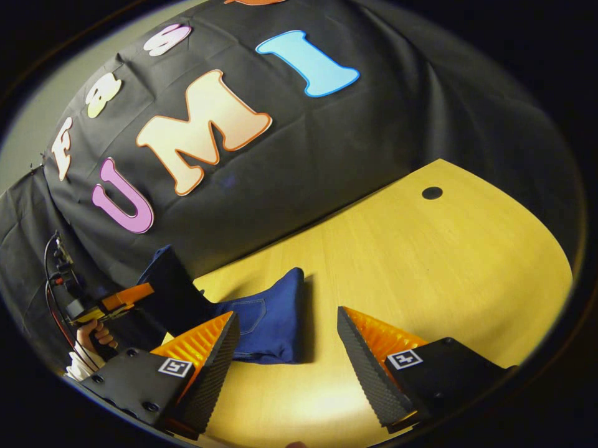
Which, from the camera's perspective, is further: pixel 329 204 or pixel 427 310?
pixel 329 204

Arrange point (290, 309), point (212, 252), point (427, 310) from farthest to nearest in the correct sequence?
point (212, 252) → point (290, 309) → point (427, 310)

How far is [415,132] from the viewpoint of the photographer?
0.468 meters

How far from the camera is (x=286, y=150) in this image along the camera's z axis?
51.1 centimetres

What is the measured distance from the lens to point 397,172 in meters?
0.540

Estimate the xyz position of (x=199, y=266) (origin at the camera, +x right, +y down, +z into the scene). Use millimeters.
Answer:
(-434, 210, 772)

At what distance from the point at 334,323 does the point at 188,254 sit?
2.132 feet

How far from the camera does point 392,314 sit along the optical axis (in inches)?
10.71

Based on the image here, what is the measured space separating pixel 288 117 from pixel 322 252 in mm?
422

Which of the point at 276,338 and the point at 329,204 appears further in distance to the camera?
the point at 329,204

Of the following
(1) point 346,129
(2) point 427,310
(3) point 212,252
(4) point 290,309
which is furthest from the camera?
(3) point 212,252

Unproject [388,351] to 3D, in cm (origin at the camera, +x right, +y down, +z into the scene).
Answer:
(5.0, 7.7, 7.8)

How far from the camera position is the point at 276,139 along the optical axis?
0.495 metres

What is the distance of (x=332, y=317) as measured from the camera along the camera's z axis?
1.121ft

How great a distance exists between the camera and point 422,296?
261 mm

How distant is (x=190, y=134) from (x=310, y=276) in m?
0.571

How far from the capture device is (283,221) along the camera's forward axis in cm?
63.9

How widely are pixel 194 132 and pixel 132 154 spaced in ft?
0.895

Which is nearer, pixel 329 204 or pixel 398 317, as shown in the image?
pixel 398 317

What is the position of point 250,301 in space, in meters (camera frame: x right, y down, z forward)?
(-0.122, 0.223, 0.460)

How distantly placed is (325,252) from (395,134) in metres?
0.439

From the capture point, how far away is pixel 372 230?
18.40 inches

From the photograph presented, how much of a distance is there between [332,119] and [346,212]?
31.3cm
